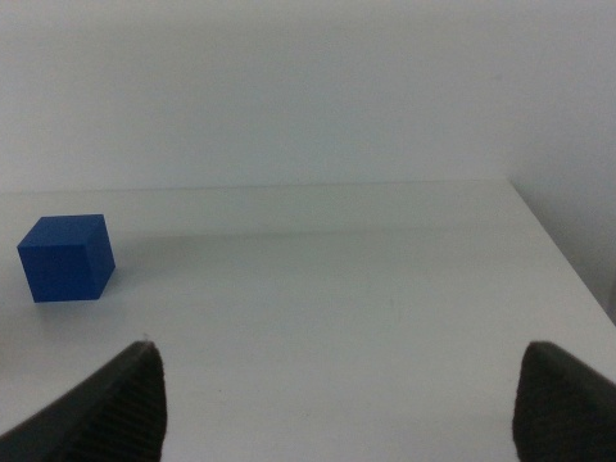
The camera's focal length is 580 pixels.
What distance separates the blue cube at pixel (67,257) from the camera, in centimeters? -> Depth: 43.8 cm.
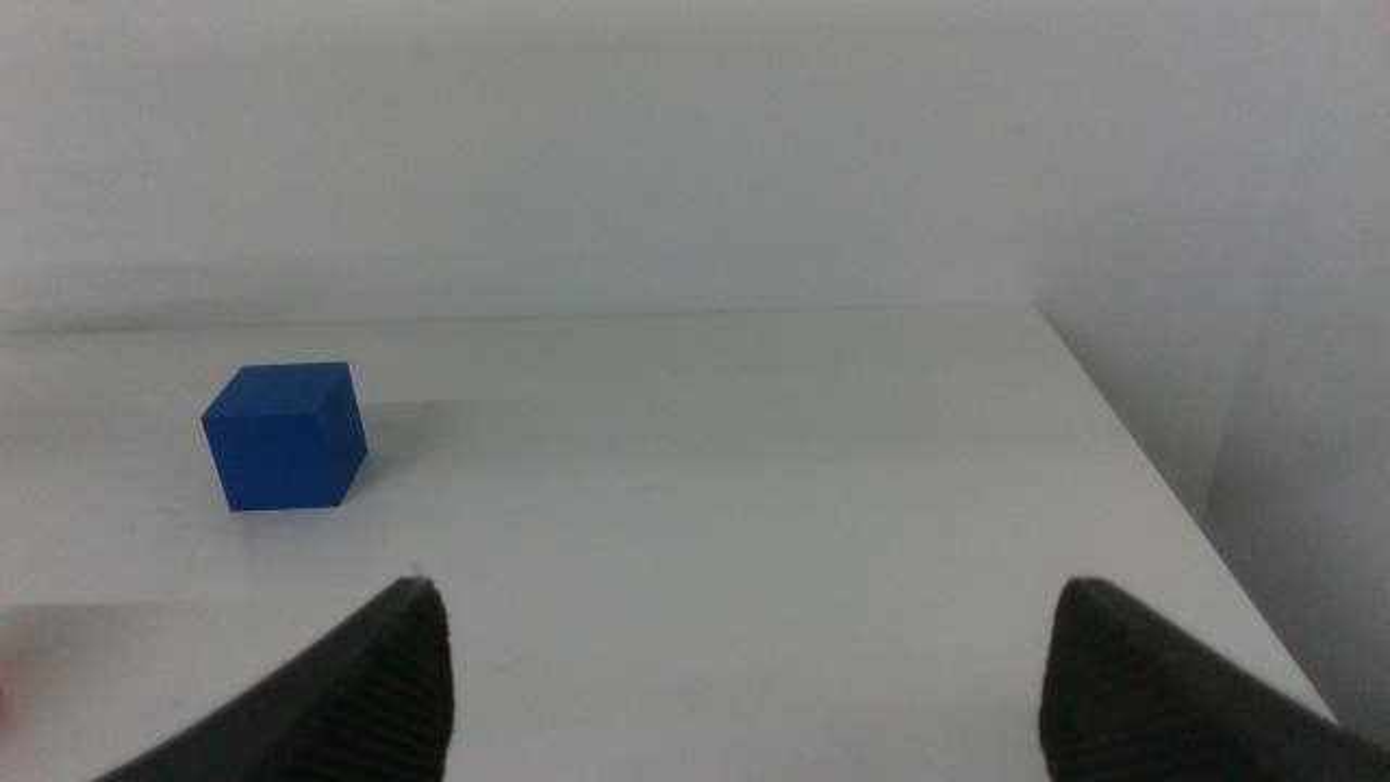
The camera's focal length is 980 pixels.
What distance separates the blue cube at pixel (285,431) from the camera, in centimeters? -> Depth: 43.3 cm.
